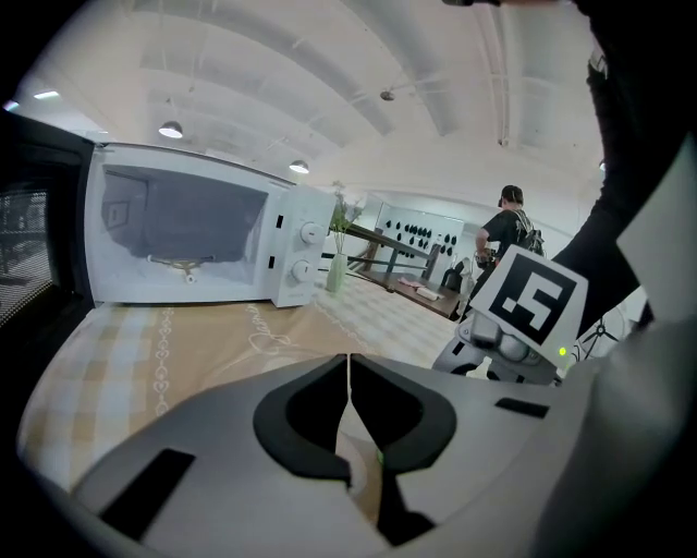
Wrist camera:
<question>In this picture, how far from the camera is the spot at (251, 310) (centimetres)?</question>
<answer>30.0 centimetres</answer>
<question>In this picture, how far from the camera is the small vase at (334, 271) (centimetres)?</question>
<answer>52.5 centimetres</answer>
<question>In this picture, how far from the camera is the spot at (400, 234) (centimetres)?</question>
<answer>531.2 centimetres</answer>
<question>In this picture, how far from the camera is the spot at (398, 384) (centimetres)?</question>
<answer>6.7 centimetres</answer>
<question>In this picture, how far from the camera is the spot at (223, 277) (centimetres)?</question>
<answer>30.1 centimetres</answer>
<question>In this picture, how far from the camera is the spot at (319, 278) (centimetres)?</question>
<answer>62.6 centimetres</answer>
